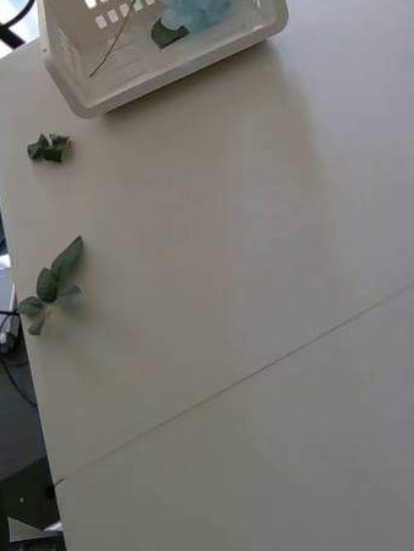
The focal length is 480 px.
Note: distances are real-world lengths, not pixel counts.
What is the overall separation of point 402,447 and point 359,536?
8.0 cm

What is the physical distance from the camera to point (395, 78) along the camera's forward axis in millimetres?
627

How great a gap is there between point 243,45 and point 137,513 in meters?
0.640

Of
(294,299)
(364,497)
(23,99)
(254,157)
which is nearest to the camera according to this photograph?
(364,497)

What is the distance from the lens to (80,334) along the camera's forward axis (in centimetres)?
57.8

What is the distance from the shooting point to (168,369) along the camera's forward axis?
521mm

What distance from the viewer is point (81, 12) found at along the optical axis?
33.77 inches

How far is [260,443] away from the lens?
0.455 m

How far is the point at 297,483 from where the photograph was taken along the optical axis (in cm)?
43.0

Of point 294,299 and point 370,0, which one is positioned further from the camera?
point 370,0

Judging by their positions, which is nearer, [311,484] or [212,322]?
[311,484]

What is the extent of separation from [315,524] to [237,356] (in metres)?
0.166

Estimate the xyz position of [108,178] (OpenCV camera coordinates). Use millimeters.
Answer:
(-145, -143, 700)

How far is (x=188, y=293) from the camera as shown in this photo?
560mm

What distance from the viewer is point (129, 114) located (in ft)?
2.497

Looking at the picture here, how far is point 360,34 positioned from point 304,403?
54.7cm

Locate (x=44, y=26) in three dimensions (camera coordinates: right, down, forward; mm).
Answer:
(-259, -398, 743)

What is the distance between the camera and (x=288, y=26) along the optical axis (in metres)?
0.753

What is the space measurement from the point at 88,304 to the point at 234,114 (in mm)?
339

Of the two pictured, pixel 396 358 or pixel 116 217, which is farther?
pixel 116 217

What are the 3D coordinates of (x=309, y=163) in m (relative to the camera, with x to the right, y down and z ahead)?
(0.129, -0.142, 0.601)

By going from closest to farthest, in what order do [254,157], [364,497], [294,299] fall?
[364,497], [294,299], [254,157]

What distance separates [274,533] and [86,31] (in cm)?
87.4
